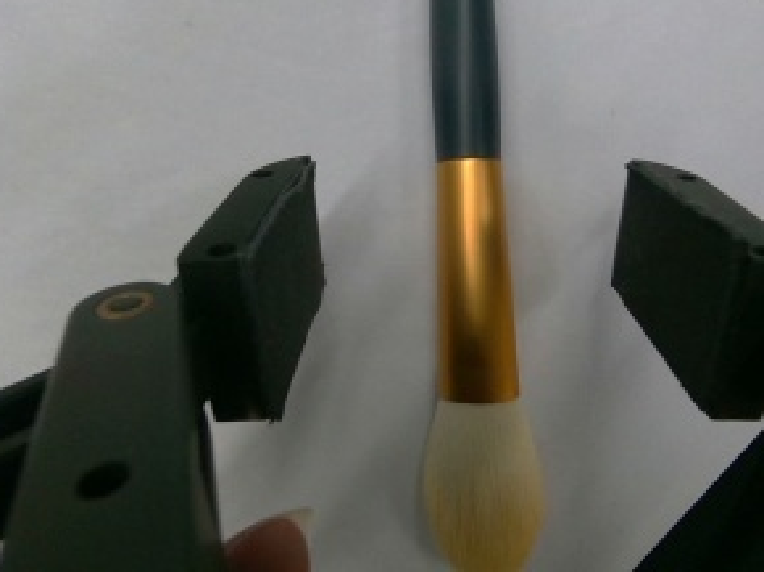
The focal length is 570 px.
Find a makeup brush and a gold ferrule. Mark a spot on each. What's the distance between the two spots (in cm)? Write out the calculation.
Makeup brush: at (480, 481), depth ≈ 11.3 cm
Gold ferrule: at (478, 370), depth ≈ 11.4 cm
Offset across the image ≈ 2.2 cm
Depth offset = 11.4 − 11.3 = 0.1 cm
Total distance = √(offset across the image² + depth offset²) = √(2.2² + 0.1²) = 2.2 cm
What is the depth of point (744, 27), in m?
0.120
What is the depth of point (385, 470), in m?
0.121
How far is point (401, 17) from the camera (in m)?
0.119
